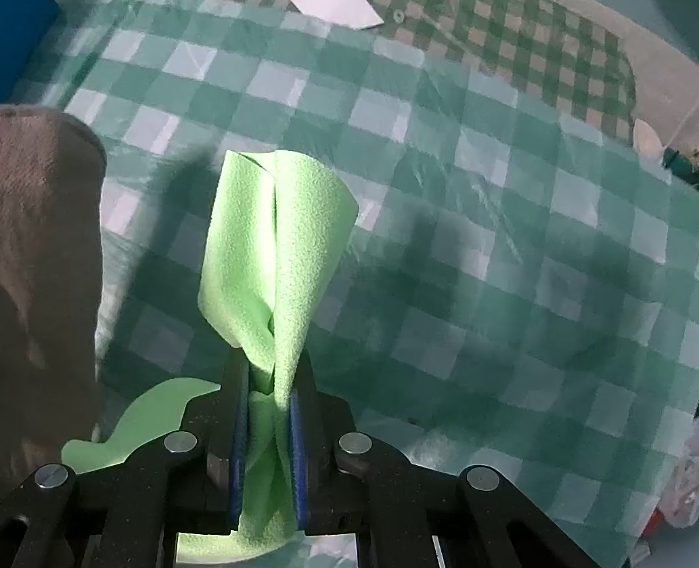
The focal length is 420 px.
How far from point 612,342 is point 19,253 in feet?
1.052

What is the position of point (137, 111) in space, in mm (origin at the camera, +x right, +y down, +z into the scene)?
(-141, -118, 240)

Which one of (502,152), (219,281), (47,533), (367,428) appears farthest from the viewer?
(502,152)

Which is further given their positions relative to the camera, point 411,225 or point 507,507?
point 411,225

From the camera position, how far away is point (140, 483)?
6.2 centimetres

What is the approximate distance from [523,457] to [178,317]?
21.9cm

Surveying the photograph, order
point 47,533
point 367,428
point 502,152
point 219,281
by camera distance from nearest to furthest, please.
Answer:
point 47,533
point 219,281
point 367,428
point 502,152

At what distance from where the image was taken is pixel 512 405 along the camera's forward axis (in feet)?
0.726

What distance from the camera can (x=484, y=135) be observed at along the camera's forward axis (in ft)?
0.794

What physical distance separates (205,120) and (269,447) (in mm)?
214

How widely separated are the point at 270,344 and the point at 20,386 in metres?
0.123

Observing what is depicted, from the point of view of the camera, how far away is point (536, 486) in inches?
8.45

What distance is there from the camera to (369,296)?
22.8cm

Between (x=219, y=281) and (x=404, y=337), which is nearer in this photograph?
(x=219, y=281)

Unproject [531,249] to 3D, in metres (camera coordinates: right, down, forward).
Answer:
(0.110, -0.019, 0.234)

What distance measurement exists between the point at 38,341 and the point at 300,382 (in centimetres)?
12.3

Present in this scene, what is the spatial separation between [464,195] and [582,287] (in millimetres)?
94

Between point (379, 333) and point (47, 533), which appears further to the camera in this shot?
point (379, 333)

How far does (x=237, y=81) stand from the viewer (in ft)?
0.800

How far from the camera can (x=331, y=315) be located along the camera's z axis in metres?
0.226

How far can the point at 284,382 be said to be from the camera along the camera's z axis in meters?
0.103

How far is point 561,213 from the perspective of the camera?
237mm

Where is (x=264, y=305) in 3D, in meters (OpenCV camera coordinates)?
(-0.022, 0.006, 0.109)
